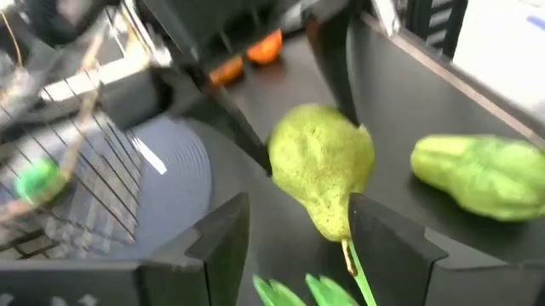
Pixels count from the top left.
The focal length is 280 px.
Q: Using top-left origin pixel coordinates, which of the fruit seen at (485, 168) or the smaller tomato seen at (264, 52) has the minimum vertical coordinate?
A: The smaller tomato
Q: Judging by the camera image, is 'the gripper is not to the right of the fruit seen at (485, 168)' false or true?
A: True
Q: Which of the smaller tomato seen at (264, 52) or the fruit seen at (485, 168) would come nearer the other if slid leftward in the camera's view?
A: The fruit
